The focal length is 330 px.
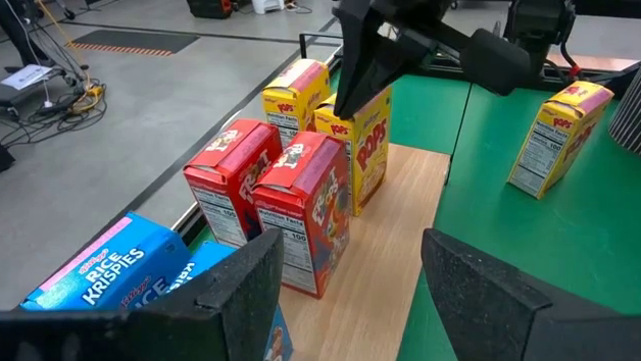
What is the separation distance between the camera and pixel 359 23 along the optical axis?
8.92 inches

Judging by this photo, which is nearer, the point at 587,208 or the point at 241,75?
the point at 587,208

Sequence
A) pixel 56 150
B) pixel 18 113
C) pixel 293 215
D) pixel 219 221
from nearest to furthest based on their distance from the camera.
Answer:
pixel 293 215 < pixel 219 221 < pixel 56 150 < pixel 18 113

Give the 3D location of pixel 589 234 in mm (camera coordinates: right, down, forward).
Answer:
(304, 61, 366)

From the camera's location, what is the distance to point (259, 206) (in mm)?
226

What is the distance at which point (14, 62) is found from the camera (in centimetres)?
312.6

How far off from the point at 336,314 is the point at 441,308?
0.20 metres

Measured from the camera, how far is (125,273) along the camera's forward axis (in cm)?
17.6

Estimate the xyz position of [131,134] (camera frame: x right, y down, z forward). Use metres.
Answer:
(-1.297, -0.318, 2.267)

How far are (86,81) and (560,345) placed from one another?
3609 mm

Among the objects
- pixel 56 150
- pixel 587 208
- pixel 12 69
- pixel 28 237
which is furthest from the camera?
pixel 12 69

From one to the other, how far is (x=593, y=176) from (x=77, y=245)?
1.94 metres

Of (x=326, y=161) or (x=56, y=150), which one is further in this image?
(x=56, y=150)

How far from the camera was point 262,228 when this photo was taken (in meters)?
0.24

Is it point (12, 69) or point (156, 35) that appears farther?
point (156, 35)

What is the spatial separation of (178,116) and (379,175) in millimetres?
2325

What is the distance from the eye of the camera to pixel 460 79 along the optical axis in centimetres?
64.3

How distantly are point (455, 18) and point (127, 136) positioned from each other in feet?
10.44

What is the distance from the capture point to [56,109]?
2.54 meters

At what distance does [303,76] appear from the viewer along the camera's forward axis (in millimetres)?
327

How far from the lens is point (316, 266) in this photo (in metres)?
0.26

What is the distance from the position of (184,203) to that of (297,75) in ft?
5.18

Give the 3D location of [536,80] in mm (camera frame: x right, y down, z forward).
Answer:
(395, -184, 597)
